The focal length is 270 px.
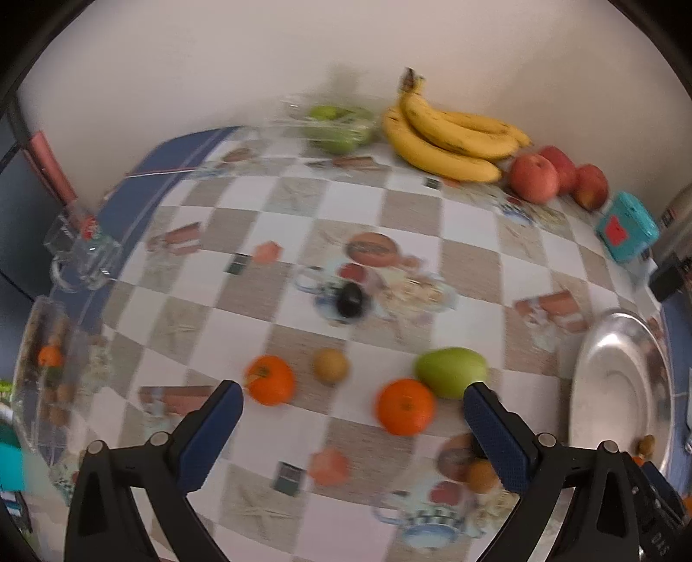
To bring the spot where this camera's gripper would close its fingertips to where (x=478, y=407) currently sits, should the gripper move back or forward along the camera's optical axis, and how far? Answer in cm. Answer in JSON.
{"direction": "back", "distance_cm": 4.1}

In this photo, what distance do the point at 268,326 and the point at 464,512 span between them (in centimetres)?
22.2

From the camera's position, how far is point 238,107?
0.39 meters

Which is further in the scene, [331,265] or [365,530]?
[331,265]

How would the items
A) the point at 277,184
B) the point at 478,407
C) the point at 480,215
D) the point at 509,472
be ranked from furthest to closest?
the point at 277,184, the point at 480,215, the point at 478,407, the point at 509,472

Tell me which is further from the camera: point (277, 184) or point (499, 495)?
point (277, 184)

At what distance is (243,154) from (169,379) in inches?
13.66

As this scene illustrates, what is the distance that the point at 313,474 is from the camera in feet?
0.54

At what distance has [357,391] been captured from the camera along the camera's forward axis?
0.631 feet

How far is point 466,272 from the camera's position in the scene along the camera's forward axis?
236 mm

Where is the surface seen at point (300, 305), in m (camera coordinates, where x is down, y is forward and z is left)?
(0.001, 0.228, 0.043)

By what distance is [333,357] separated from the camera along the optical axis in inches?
7.24

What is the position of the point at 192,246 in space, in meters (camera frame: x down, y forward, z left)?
(-0.067, 0.264, 0.184)

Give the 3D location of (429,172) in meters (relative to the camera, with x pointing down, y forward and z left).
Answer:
(-0.172, 0.306, -0.103)

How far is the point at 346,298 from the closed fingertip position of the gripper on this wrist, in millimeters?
83

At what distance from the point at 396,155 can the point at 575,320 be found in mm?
313

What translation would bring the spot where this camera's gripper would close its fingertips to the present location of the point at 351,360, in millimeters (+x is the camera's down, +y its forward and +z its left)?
(9, 74, -1)

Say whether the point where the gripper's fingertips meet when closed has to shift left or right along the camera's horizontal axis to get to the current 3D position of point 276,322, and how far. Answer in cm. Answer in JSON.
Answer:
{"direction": "left", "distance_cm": 6.3}

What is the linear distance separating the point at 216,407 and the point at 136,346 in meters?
0.22

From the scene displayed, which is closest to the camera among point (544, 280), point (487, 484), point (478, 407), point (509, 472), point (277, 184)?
point (509, 472)

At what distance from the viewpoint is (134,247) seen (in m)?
0.28

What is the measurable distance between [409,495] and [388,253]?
0.689ft

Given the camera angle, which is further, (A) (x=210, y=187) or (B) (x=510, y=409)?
(A) (x=210, y=187)

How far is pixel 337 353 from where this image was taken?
0.19 meters

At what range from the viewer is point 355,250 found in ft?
0.82

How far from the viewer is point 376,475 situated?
16.2 centimetres

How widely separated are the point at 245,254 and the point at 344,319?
0.13 m
